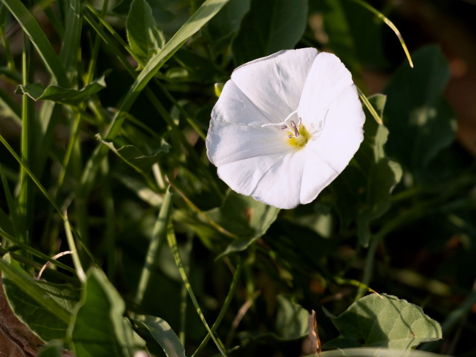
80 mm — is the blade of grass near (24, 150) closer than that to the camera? no
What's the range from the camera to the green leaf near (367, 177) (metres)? 0.132 m
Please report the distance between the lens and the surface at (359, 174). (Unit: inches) 5.2 in
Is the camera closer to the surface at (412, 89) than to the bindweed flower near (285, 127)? no
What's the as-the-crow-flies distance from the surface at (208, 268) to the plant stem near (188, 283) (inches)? 1.4 in
